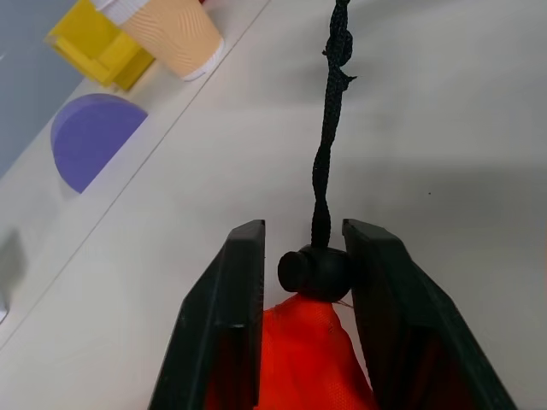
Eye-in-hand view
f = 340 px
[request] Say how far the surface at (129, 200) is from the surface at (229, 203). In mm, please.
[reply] about 119 millimeters
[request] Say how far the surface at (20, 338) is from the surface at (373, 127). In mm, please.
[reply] about 294 millimeters
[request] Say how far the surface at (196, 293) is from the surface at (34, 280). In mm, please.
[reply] about 302 millimeters
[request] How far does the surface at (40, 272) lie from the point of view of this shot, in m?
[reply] about 0.297 meters
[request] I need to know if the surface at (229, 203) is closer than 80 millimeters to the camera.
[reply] no
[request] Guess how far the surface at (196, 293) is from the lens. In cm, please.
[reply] about 6.9 centimeters
